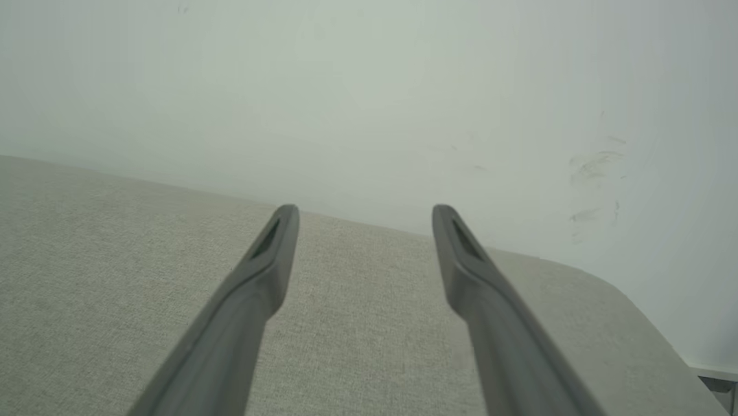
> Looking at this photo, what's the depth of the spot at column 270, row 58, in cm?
The depth is 54.9 centimeters.
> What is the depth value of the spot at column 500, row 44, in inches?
Around 20.2 inches.
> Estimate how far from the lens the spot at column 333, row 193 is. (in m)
Depth: 0.638 meters.
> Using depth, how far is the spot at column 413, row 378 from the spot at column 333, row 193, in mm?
Roughly 419 millimeters in a straight line.
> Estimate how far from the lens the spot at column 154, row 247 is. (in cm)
Close to 34.3 centimeters.
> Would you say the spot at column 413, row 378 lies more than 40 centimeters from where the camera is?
Nope
